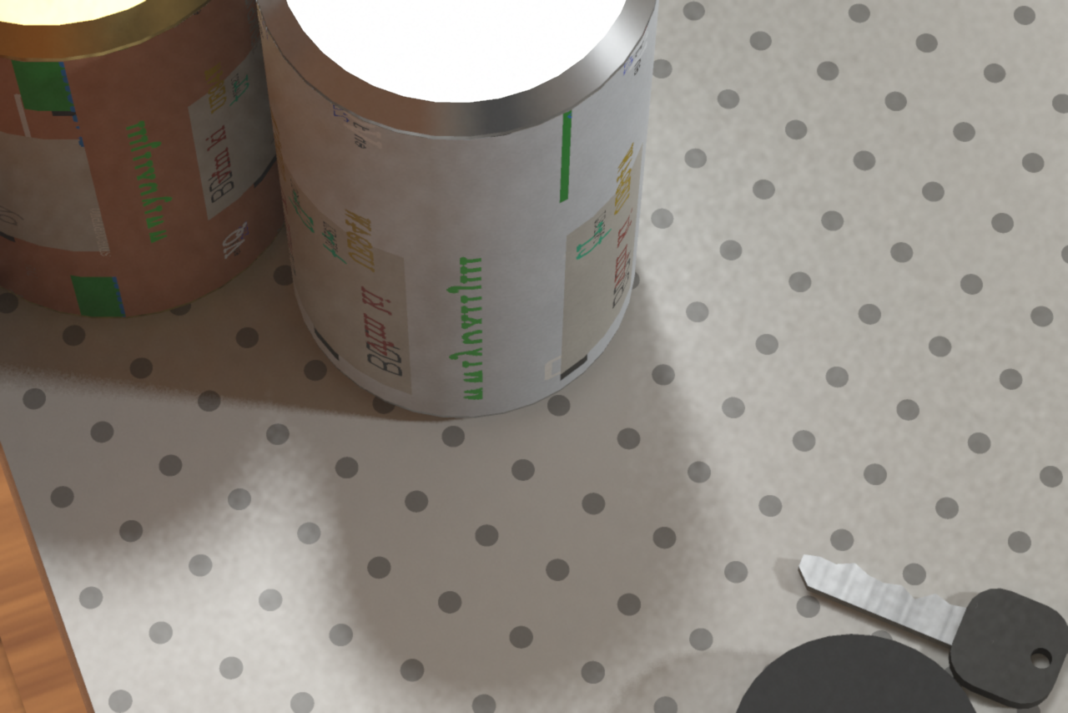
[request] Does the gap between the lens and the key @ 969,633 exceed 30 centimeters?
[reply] Yes.
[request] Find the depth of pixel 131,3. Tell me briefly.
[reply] Close to 54.0 centimeters.
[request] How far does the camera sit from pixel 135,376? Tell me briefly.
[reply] Roughly 63.3 centimeters from the viewpoint.
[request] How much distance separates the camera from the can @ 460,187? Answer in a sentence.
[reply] It's 53.8 centimeters away.
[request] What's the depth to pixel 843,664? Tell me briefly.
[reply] Maybe 59.6 centimeters.
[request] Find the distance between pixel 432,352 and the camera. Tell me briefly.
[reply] About 59.9 centimeters.
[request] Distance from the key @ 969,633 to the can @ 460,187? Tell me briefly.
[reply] About 14.1 centimeters.
